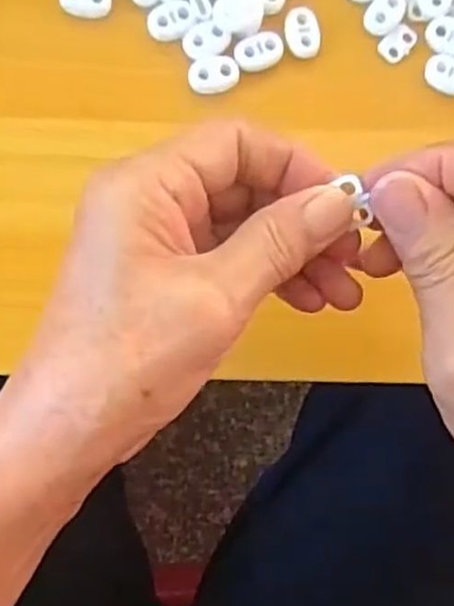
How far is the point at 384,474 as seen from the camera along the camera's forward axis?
42.2 cm

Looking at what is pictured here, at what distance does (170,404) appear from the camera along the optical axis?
0.672 feet

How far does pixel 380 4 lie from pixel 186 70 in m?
0.10

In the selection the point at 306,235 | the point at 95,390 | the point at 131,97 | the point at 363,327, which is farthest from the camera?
the point at 131,97

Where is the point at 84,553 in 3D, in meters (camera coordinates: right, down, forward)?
(-0.091, 0.160, 0.429)

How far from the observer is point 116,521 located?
453 mm

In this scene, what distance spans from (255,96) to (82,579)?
301 mm

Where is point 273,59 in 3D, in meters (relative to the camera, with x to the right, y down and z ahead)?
(0.021, -0.110, 0.332)

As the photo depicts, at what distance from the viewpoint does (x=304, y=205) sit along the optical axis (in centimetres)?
22.8

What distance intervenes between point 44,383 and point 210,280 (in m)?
0.06

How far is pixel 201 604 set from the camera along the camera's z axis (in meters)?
0.47

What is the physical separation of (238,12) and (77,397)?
209 millimetres

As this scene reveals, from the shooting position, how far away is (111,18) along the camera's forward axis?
323 millimetres

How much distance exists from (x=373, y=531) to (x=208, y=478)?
0.43 metres

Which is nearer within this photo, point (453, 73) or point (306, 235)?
point (306, 235)

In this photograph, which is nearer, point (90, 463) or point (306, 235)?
point (90, 463)

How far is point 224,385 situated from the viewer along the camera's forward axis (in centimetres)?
83.7

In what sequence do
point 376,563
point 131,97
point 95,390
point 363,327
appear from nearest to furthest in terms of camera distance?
point 95,390
point 363,327
point 131,97
point 376,563

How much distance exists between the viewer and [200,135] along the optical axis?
224 mm

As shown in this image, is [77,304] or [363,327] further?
[363,327]

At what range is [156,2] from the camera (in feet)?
1.07

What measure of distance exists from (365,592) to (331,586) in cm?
2.0

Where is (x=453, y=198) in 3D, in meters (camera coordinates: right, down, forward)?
(0.069, -0.031, 0.222)
